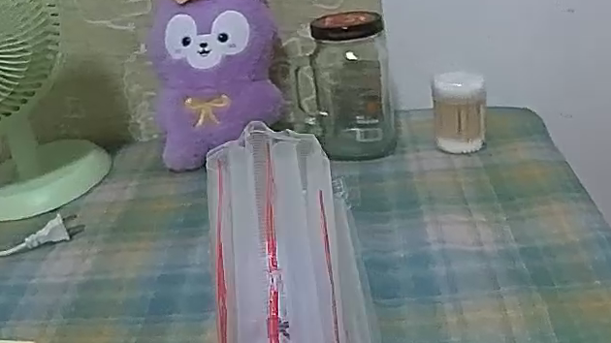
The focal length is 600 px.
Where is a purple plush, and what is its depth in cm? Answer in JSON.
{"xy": [212, 46], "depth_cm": 58.8}
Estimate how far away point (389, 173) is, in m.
0.567
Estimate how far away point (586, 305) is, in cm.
36.4
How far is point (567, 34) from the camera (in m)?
0.619
